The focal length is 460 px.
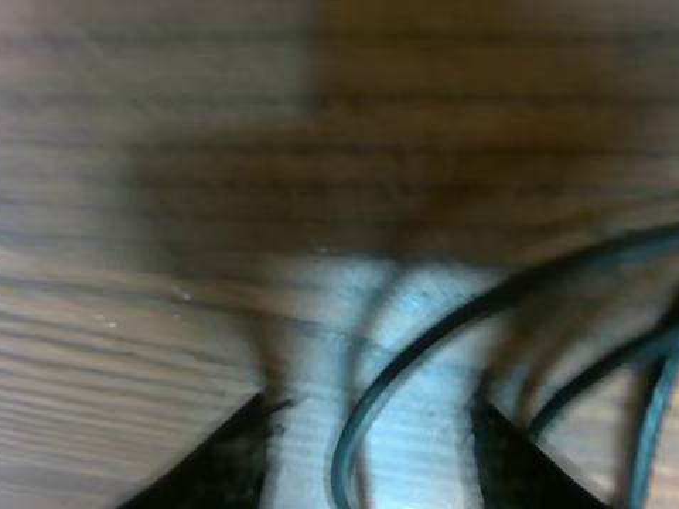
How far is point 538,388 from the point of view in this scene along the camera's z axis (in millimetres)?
89

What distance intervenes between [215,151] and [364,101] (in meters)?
0.03

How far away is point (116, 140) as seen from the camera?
2.96 inches

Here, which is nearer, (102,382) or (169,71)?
(169,71)

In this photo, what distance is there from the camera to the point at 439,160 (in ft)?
0.22

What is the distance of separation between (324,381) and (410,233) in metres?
0.04

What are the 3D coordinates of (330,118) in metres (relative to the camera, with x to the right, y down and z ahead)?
(-0.001, -0.020, 0.067)

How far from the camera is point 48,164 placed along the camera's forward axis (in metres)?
0.08

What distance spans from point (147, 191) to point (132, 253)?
0.01 metres

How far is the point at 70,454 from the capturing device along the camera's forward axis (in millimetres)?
126

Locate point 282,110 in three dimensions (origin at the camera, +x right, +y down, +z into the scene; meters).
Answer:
(-0.008, -0.021, 0.068)

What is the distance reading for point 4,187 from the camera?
0.08 metres

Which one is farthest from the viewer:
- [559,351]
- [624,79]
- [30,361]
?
[30,361]

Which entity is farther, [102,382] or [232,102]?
[102,382]

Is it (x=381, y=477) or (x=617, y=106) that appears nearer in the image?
(x=617, y=106)

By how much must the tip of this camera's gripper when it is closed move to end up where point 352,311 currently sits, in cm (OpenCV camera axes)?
(-0.4, -2.3, -0.9)

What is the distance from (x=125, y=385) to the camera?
10.7 centimetres

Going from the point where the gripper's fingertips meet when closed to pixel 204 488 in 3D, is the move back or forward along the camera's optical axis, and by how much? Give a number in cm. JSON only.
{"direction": "back", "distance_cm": 3.5}

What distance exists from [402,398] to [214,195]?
5.5 cm

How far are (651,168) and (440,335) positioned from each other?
0.04 metres

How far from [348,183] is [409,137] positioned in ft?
0.04

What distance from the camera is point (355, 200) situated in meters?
0.07

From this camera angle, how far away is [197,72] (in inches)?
2.65

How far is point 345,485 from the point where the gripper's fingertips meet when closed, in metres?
0.03

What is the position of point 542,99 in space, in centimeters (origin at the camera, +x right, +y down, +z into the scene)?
(2.8, -2.1, 6.1)

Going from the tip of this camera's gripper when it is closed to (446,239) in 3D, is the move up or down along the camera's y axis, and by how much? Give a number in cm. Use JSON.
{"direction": "up", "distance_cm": 3.6}

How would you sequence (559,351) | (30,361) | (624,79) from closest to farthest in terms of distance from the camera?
(624,79) → (559,351) → (30,361)
